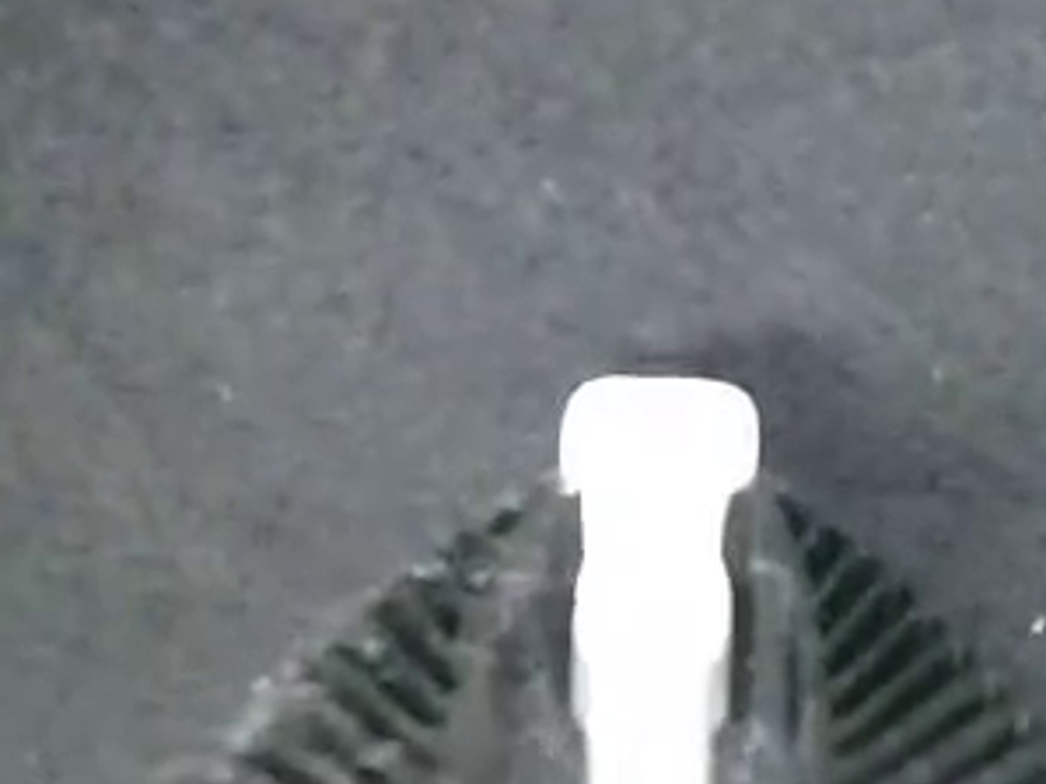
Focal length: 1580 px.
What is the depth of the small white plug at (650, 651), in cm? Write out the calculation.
Physical size ~ 1.2 cm
Endpoints: (571, 651), (729, 651)
Size in pixels = 729 - 571 = 158 px
Distance = focal length * physical size / size in pixels = 1580 * 1.2 / 158 = 12.0 cm
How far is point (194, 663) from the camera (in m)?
0.137
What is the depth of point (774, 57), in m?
0.108
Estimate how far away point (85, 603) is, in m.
0.134
